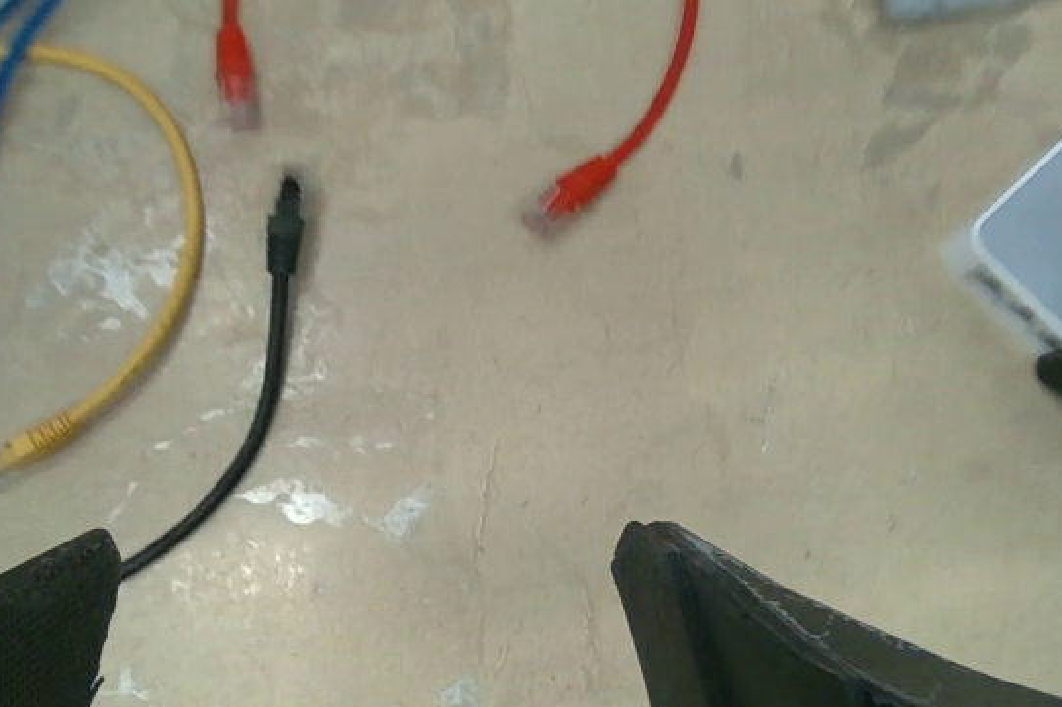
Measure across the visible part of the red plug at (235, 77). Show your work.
Physical size ≈ 4.3 cm
Edges: (229, 24), (242, 129)
Size in the image = √((242 − 229)² + (129 − 24)²) = 106 px
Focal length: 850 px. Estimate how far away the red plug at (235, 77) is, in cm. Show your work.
Distance = focal length × physical size ÷ size in the image = 850 × 4.3 ÷ 106 = 34.5 cm
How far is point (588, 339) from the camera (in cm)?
32.6
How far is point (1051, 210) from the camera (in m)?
0.328
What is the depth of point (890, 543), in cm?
31.3
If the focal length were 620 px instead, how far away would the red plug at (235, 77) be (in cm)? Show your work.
Distance = focal length × physical size ÷ size in the image = 620 × 4.3 ÷ 106 = 25.2 cm
